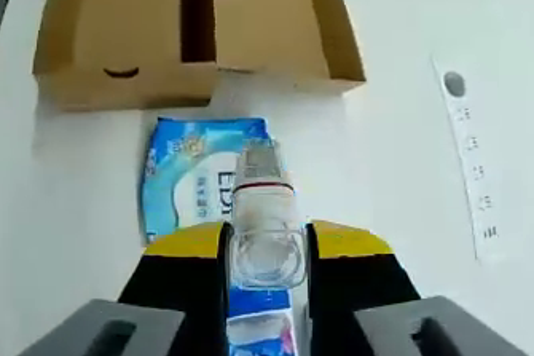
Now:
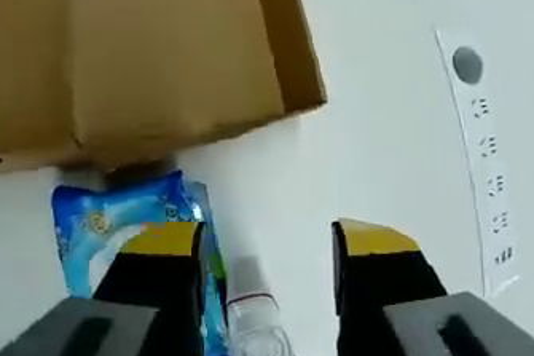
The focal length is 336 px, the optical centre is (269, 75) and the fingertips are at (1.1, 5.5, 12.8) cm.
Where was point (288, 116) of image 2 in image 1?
[341, 86]
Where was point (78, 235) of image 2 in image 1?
[169, 159]
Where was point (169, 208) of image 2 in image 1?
[254, 140]
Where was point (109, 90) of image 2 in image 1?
[233, 43]
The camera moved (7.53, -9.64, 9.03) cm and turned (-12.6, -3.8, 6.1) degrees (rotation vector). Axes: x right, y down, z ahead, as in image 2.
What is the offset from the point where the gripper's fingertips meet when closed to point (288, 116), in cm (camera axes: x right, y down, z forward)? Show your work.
Match in image 1: (341, 86)
Lens distortion: small
With the camera's turn undone = (341, 86) rotated by (12.6, 3.8, -6.1) degrees = (363, 2)
Disparity in y = 2 - 116 = -114 px
Pixels from centre = 2 - 75 = -73 px
Depth = (focal length * move down - pixels from centre * move ahead) / disparity = (336 * (-9.64) - (-73) * 9.03) / (-114) = (-3239.04 - (-659.19)) / (-114) = -2579.85 / (-114) = 22.6 cm
Right of the camera = (x - centre x) * depth / focal length = (288 - 269) * 22.6 / 336 = 1.3 cm
Down from the camera = (y - centre y) * depth / focal length = (116 - 75) * 22.6 / 336 = 2.8 cm
Offset = (right, down, depth) - fingertips = (1.3, 2.8, 22.6) - (1.1, 5.5, 12.8) = (0.2, -2.7, 9.8) cm
Between the fingers? no
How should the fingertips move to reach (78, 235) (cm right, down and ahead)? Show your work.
Match in image 1: (169, 159)
Lens distortion: too large to triangulate
Depth ≈ 19.2 cm
Right of the camera ≈ -13.6 cm
Down from the camera ≈ 11.4 cm
Offset = (right, down, depth) - fingertips = (-13.6, 11.4, 19.2) - (1.1, 5.5, 12.8) = (-14.7, 5.9, 6.4) cm
Between the fingers? no
